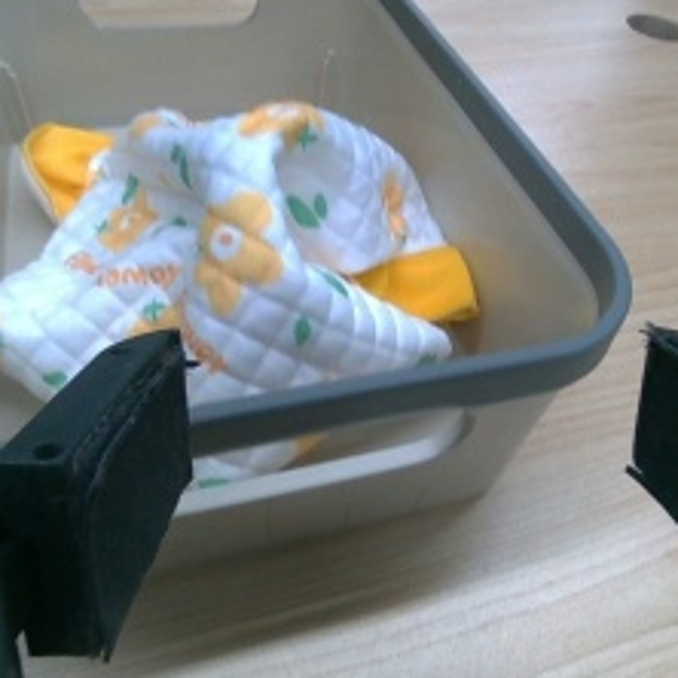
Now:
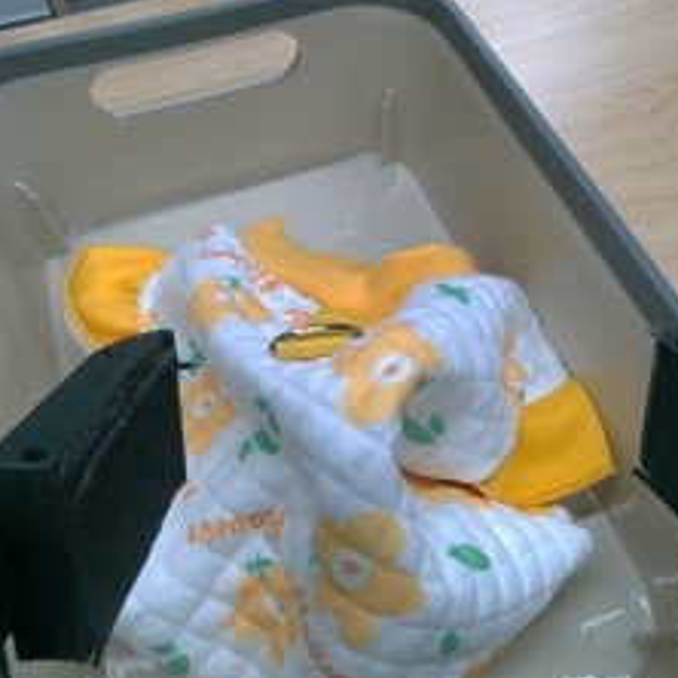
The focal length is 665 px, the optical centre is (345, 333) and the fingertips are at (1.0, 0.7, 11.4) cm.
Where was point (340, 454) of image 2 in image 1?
[231, 155]
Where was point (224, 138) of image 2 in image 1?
[187, 70]
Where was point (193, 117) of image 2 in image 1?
[163, 43]
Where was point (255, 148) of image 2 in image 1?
[212, 84]
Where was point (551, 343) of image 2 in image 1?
[435, 220]
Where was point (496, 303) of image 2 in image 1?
[385, 152]
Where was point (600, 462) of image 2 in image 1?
[464, 303]
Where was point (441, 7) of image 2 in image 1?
out of view
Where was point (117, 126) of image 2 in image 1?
[96, 38]
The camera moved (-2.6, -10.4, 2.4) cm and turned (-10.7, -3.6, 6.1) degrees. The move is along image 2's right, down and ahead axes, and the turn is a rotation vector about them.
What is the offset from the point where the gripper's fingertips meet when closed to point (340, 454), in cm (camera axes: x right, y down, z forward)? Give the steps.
In image 1: (231, 155)
Lens distortion: small
Without the rotation = (231, 155) rotated by (10.7, 3.6, -6.1) degrees = (241, 28)
Shift in y = 28 − 454 = -426 px
Pixels from centre = 28 − 333 = -305 px
Depth = (focal length × move down − pixels from centre × move ahead) ÷ shift = (665 × (-10.4) − (-305) × 2.4) ÷ (-426) = (-6916 − (-732)) ÷ (-426) = -6184 ÷ (-426) = 14.5 cm
Right of the camera = (x − centre x) × depth ÷ focal length = (340 − 345) × 14.5 ÷ 665 = -0.1 cm
Down from the camera = (y − centre y) × depth ÷ focal length = (454 − 333) × 14.5 ÷ 665 = 2.6 cm
From the fingertips = (right, down, depth) − fingertips = (-0.1, 2.6, 14.5) − (1.0, 0.7, 11.4) = (-1.1, 1.9, 3.1) cm
If I closed now, would that point be between the fingertips? no
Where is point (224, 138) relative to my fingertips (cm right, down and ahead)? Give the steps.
In image 1: (187, 70)
Lens distortion: small
Without the rotation = (187, 70) rotated by (10.7, 3.6, -6.1) degrees = (182, -63)
Shift in y = -63 − 138 = -201 px
Pixels from centre = -63 − 333 = -396 px
Depth = (focal length × move down − pixels from centre × move ahead) ÷ shift = (665 × (-10.4) − (-396) × 2.4) ÷ (-201) = (-6916 − (-950.4)) ÷ (-201) = -5965.6 ÷ (-201) = 29.7 cm
Right of the camera = (x − centre x) × depth ÷ focal length = (224 − 345) × 29.7 ÷ 665 = -5.4 cm
Down from the camera = (y − centre y) × depth ÷ focal length = (138 − 333) × 29.7 ÷ 665 = -8.7 cm
From the fingertips = (right, down, depth) − fingertips = (-5.4, -8.7, 29.7) − (1.0, 0.7, 11.4) = (-6.4, -9.4, 18.3) cm
If I closed now, would that point be between the fingertips? no
